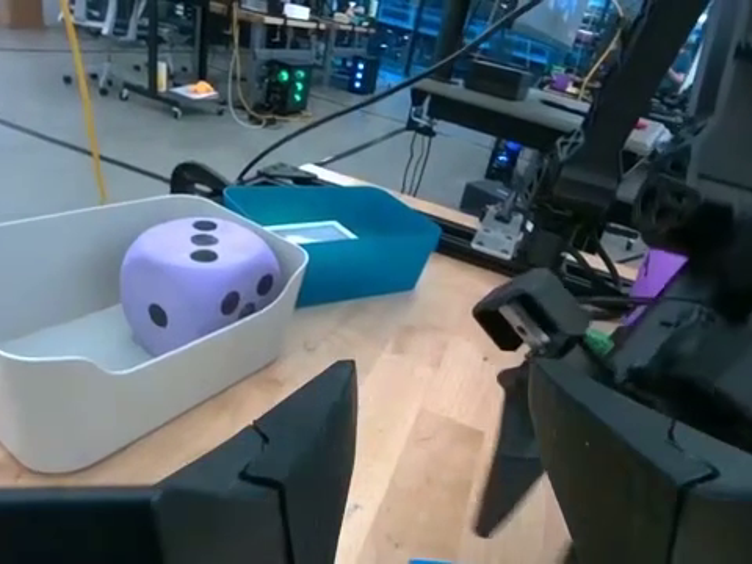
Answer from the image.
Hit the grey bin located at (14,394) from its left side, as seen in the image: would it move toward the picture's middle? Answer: Yes
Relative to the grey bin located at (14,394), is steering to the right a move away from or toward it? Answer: Away from
